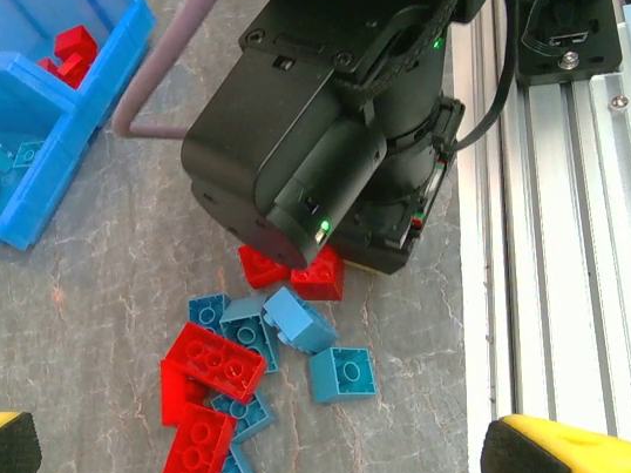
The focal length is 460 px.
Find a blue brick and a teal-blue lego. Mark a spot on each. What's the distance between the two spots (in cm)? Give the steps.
Blue brick: pixel (343, 374), depth ≈ 30.6 cm
Teal-blue lego: pixel (300, 324), depth ≈ 28.8 cm
Difference in the image plane ≈ 4.7 cm
Depth difference = 30.6 - 28.8 = 1.8 cm
Distance = sqrt(difference in the image plane^2 + depth difference^2) = sqrt(4.7^2 + 1.8^2) = 5.0 cm
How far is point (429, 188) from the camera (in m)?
0.263
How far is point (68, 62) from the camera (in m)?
0.539
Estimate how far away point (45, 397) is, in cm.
40.2
